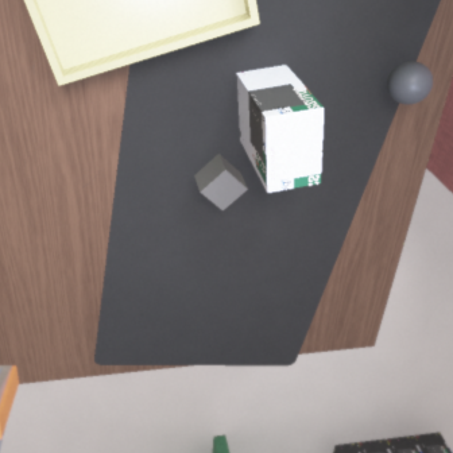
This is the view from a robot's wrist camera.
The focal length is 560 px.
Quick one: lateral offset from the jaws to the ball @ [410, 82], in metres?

right by 0.197

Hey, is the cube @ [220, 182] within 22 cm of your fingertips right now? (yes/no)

No

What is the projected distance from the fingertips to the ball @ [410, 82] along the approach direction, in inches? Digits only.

15.3

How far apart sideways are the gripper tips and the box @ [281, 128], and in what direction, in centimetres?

right by 7.0

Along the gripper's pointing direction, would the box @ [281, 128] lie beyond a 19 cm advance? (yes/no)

Yes

